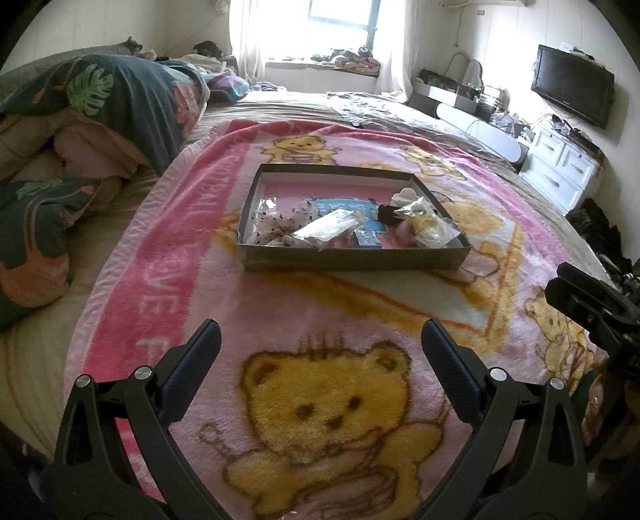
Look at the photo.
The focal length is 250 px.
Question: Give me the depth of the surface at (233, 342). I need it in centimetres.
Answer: In this image, the depth of the surface at (233, 342) is roughly 21 cm.

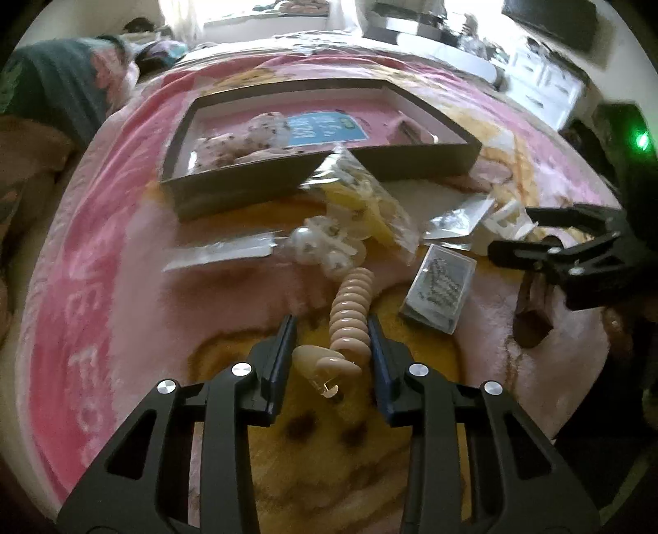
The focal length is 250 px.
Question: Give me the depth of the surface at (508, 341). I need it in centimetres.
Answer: In this image, the depth of the surface at (508, 341) is roughly 12 cm.

